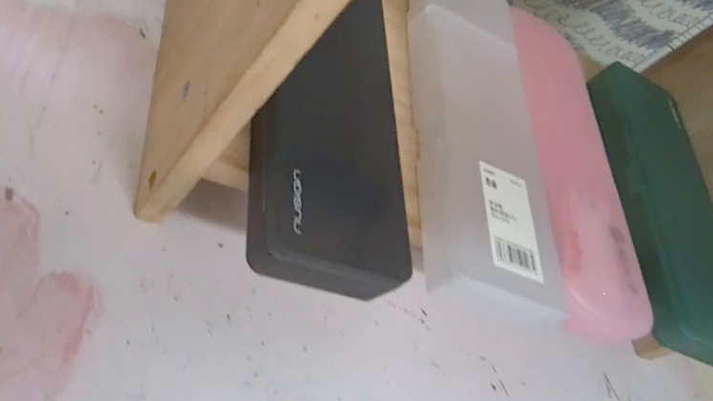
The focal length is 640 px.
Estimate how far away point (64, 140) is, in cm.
32.6
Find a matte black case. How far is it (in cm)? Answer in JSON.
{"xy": [324, 210], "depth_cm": 26.5}
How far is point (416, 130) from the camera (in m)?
0.36
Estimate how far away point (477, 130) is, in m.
0.35
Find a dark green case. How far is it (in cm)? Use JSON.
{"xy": [704, 325], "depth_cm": 37.2}
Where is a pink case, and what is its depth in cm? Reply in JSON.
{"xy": [609, 306], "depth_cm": 34.3}
